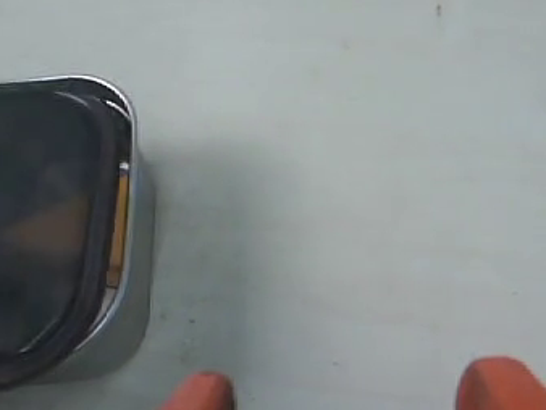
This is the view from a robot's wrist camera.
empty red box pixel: Empty red box not visible.
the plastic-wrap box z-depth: Not found.
camera-to-surface at (346, 262) distance: 397 mm.
the surface at (277, 304) z distance from camera: 393 mm.
the shiny rectangular steel lunch box distance to camera: 363 mm.
